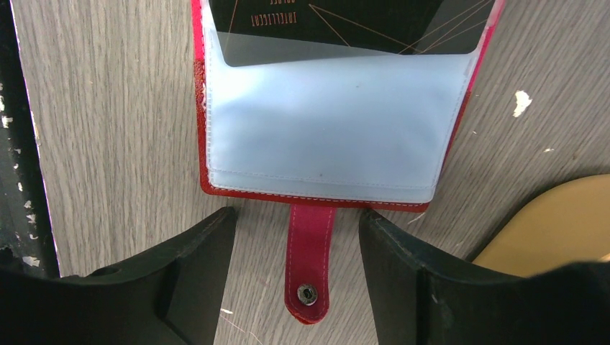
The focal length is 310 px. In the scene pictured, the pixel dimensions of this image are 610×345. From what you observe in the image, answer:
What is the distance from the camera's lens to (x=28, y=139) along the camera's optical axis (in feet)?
0.44

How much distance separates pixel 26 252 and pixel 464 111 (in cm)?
22.7

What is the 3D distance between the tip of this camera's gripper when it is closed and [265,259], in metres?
0.04

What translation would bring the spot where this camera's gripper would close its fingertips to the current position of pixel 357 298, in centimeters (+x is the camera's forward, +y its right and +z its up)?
(3.0, 3.5, -5.3)

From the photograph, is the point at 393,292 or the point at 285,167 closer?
the point at 393,292

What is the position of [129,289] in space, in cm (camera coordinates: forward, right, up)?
(5.9, -3.3, -2.1)

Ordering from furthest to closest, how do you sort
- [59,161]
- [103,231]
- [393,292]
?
1. [103,231]
2. [59,161]
3. [393,292]

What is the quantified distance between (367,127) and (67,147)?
12.9cm

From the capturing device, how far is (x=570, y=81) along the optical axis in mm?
116

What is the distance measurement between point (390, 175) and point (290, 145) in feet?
0.14

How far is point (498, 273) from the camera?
70 millimetres

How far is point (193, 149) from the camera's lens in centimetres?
13.4

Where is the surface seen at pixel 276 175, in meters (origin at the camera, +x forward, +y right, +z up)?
(0.126, -0.010, 0.001)

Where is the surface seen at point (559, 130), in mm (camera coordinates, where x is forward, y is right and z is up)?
(126, 106, 19)

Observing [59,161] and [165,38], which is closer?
[165,38]

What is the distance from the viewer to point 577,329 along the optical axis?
0.04 metres

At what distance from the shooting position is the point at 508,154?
0.13 meters

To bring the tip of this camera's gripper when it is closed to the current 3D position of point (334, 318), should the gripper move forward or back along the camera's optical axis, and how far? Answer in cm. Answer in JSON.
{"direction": "forward", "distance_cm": 3.9}

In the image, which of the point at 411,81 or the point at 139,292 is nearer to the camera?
the point at 139,292

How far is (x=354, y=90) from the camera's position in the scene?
0.11 m

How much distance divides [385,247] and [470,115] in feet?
0.22

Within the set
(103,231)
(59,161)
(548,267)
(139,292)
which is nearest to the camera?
(139,292)

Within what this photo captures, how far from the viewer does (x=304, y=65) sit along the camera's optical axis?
106mm

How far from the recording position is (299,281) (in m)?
0.14

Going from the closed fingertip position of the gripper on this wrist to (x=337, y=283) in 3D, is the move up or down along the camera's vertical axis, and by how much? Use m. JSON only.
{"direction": "down", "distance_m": 0.042}

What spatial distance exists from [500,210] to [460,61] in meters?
0.08

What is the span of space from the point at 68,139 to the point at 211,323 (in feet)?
0.33
